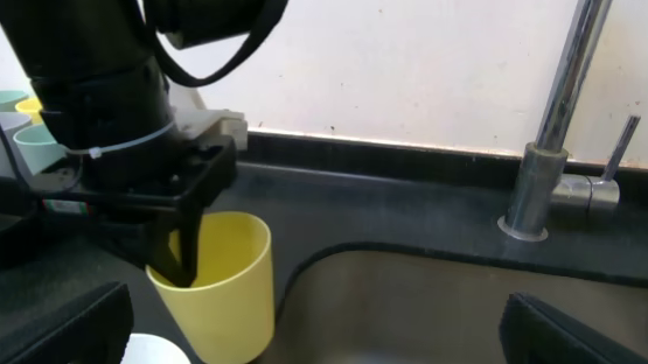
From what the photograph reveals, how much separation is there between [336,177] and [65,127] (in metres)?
0.350

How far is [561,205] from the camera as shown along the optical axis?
1.230ft

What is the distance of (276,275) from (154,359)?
14.0 centimetres

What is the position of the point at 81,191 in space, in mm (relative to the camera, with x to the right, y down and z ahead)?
(-117, 5, 181)

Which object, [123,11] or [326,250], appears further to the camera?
[326,250]

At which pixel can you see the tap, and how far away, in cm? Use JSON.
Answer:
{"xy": [556, 126], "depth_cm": 34.0}

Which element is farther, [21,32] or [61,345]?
[21,32]

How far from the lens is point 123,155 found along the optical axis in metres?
0.182

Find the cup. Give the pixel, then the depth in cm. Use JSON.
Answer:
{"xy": [229, 295], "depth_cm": 21.8}

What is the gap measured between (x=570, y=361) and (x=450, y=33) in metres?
0.409

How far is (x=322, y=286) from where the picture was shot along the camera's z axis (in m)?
0.346

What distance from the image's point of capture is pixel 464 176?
18.50 inches

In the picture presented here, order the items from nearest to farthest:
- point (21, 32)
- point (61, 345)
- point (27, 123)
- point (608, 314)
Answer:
point (61, 345), point (21, 32), point (608, 314), point (27, 123)

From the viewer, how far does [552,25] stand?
397 millimetres

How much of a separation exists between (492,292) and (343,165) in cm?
22.6

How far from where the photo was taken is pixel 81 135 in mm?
172

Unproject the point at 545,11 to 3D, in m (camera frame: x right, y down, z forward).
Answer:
(0.230, -0.177, 0.393)

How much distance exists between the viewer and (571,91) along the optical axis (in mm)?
326

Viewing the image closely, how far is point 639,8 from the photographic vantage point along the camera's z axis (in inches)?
15.00
